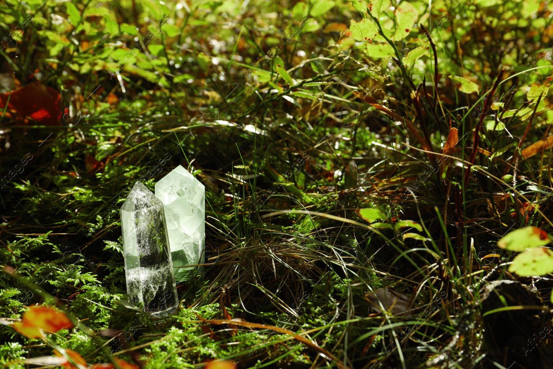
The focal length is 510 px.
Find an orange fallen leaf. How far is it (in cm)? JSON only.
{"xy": [41, 321], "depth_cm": 24.3}
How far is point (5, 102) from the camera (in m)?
0.445
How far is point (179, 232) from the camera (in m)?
0.323
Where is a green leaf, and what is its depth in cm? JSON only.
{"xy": [524, 239], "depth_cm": 24.4}
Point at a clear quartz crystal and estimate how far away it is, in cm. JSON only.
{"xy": [148, 252], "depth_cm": 29.1}
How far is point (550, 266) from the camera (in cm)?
24.4
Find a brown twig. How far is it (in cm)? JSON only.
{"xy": [479, 127], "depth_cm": 32.7}
